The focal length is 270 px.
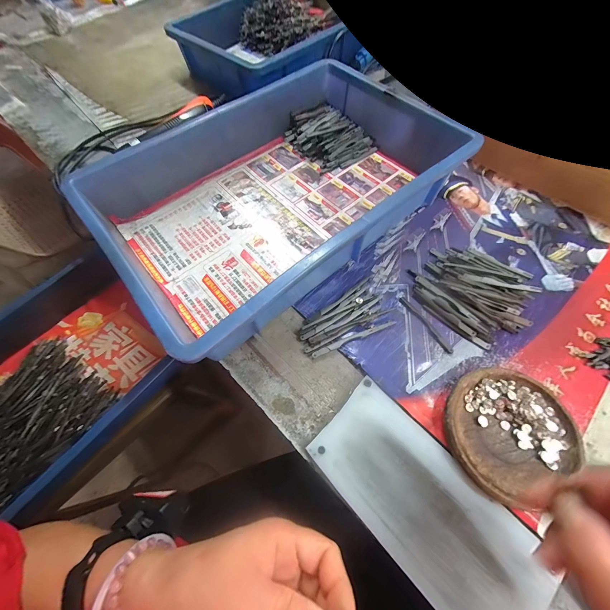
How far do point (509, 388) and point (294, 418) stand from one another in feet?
0.688

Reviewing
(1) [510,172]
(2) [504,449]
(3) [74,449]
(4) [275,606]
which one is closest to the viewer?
(4) [275,606]

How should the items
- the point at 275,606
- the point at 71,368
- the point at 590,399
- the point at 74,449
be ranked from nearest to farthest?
1. the point at 275,606
2. the point at 590,399
3. the point at 74,449
4. the point at 71,368

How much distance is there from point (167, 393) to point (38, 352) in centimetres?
23.2

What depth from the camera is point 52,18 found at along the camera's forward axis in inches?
26.75

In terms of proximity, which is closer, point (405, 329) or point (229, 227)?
point (405, 329)

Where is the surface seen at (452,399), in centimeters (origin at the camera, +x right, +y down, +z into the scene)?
(13.9, 9.0, 25.4)

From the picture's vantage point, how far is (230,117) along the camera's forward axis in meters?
0.405

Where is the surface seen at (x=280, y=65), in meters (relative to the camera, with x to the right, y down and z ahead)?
(-0.041, -0.399, 0.445)

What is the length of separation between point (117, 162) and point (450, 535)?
518 millimetres

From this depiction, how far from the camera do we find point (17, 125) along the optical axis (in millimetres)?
506

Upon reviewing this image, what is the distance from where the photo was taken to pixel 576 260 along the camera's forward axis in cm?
34.3

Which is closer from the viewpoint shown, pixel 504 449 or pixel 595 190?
pixel 504 449

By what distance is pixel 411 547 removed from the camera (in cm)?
21.2

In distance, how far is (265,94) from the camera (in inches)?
16.17

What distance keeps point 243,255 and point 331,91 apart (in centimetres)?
34.3

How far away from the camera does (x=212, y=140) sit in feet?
1.375

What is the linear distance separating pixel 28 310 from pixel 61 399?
175 mm

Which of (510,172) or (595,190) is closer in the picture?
(595,190)

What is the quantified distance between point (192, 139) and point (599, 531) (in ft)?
1.759

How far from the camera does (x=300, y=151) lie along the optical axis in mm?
442

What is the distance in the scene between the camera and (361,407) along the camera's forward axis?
0.849 ft

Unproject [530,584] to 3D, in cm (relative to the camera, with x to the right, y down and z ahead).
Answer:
(17.0, 21.0, 20.2)
